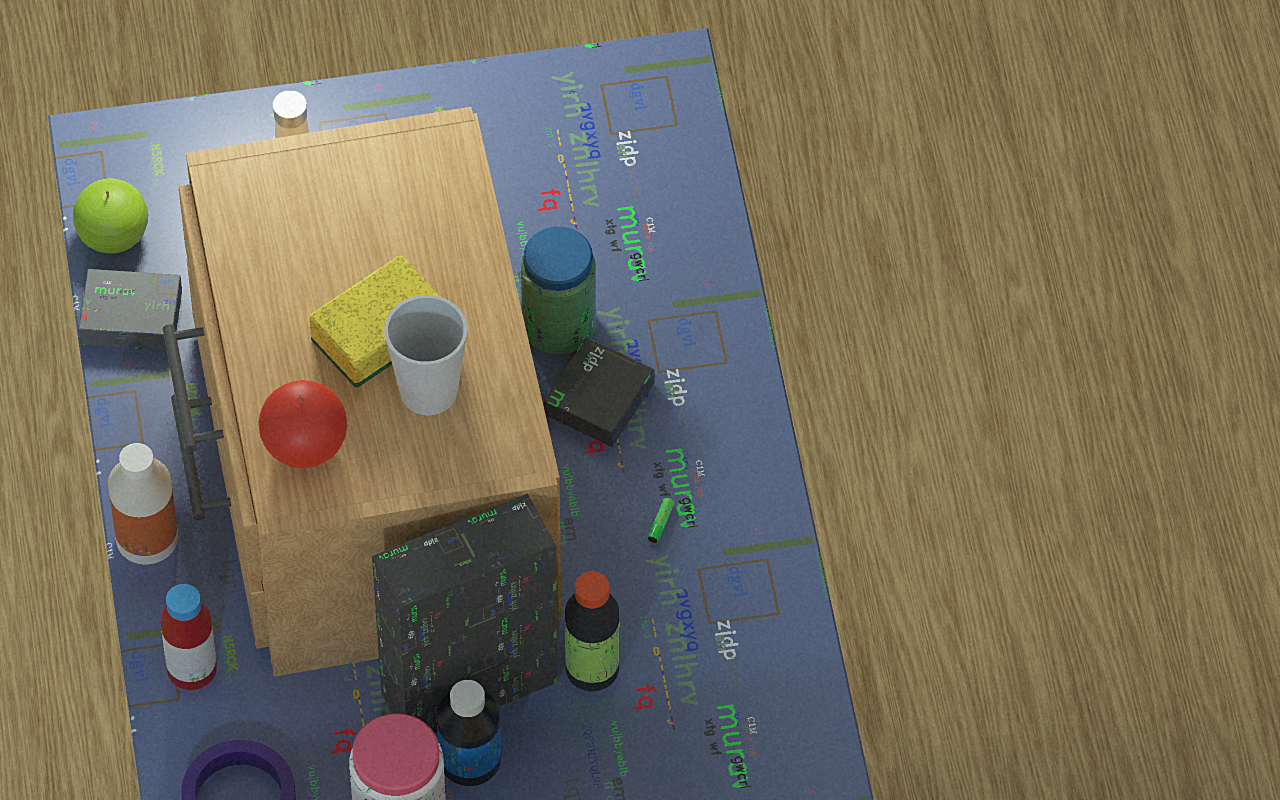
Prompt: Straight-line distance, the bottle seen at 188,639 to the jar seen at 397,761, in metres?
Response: About 0.23 m apart.

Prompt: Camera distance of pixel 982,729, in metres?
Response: It's about 6.07 m away.

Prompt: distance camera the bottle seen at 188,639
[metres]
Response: Maybe 4.93 m.

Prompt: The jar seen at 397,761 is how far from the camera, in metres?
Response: Somewhere near 4.84 m.

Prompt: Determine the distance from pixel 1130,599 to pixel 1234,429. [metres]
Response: It comes to 0.25 m.

